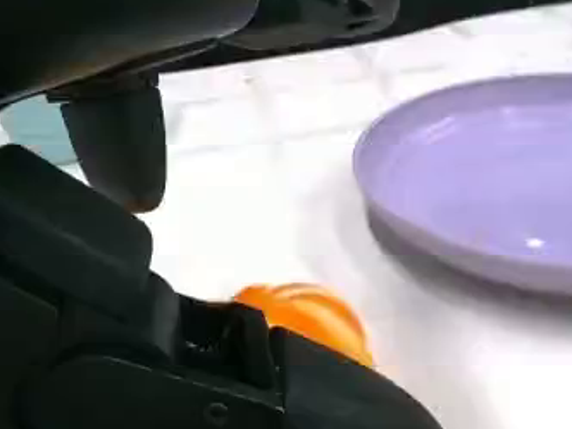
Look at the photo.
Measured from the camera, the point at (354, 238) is 0.307 meters away.
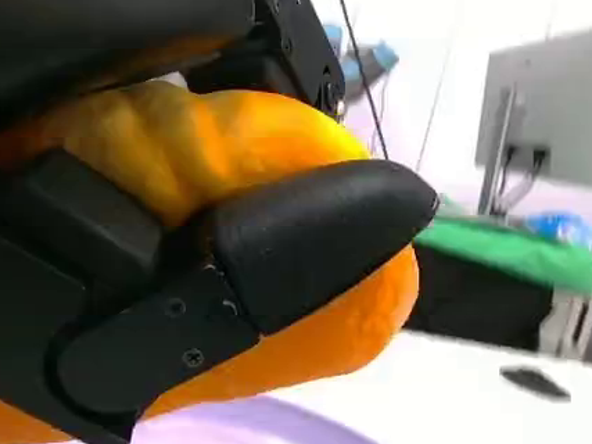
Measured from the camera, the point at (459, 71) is 1.909 meters away.
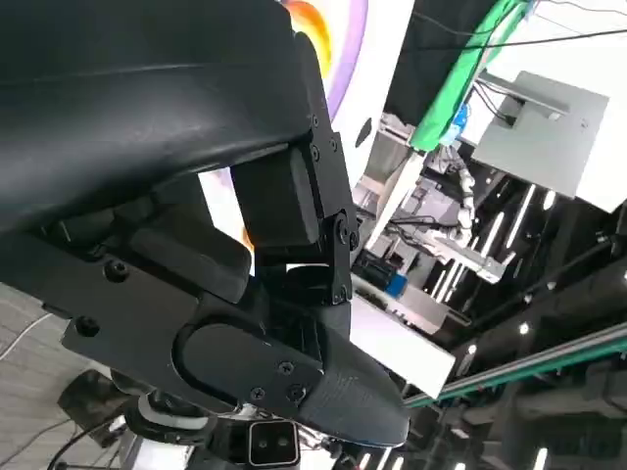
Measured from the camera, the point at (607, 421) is 2.772 meters away.
